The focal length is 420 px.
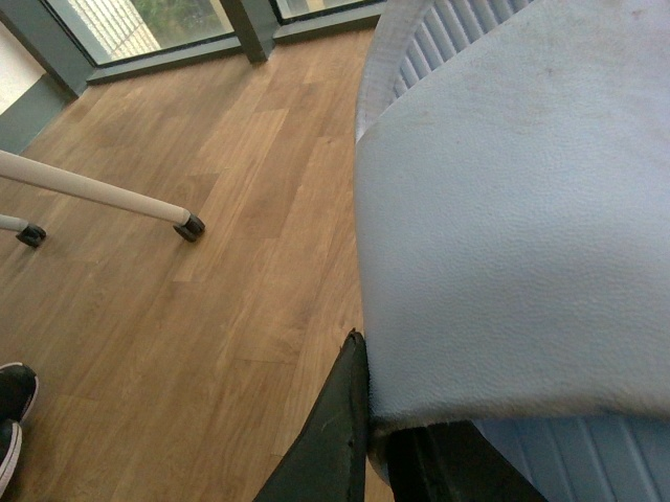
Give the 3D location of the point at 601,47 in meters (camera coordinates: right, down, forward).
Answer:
(0.047, -0.037, 0.073)

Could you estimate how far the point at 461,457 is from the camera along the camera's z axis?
0.059 meters

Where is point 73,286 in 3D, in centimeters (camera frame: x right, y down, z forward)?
(-55.4, 6.2, 88.1)

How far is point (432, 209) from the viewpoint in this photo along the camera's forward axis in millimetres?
74

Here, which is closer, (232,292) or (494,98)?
(494,98)

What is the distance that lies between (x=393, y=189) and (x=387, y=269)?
17 mm

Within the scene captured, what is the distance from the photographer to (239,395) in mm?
591

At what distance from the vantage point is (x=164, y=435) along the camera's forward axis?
59.6 centimetres

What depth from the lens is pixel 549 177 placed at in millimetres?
64

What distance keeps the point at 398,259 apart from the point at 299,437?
3.5 cm

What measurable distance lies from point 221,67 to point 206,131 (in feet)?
1.218

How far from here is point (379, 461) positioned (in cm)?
7.9

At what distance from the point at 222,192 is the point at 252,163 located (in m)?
0.098

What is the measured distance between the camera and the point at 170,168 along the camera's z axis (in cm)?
104.8

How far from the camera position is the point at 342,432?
0.064m

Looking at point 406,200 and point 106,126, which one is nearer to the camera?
point 406,200
